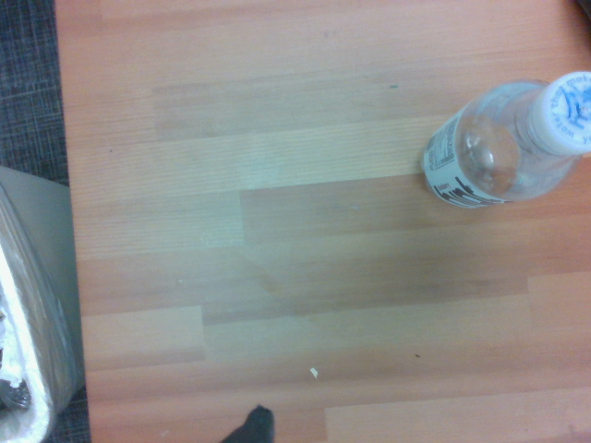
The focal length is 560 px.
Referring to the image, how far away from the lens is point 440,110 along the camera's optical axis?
43.7 centimetres

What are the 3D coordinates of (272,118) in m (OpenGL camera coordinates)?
(-0.019, 0.077, -0.439)

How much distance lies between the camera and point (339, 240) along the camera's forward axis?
1.424ft

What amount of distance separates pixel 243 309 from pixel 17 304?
17.5 cm

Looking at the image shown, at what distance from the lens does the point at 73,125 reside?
0.44 metres

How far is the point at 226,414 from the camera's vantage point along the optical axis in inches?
16.94

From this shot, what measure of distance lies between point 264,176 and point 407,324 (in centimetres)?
15.9

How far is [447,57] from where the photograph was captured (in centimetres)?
43.8

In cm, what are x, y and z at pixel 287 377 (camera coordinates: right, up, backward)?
(-0.7, -12.4, -43.1)

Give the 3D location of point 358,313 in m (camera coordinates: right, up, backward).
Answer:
(0.048, -0.075, -0.432)

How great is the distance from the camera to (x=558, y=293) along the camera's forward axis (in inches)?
16.90

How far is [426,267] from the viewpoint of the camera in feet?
1.42

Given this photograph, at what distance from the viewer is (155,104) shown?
0.44 m

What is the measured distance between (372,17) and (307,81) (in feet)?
0.23

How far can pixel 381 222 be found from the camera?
43.4 centimetres

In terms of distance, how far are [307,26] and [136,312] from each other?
10.23 inches

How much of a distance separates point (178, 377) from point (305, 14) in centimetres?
29.8

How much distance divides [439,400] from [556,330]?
103 millimetres
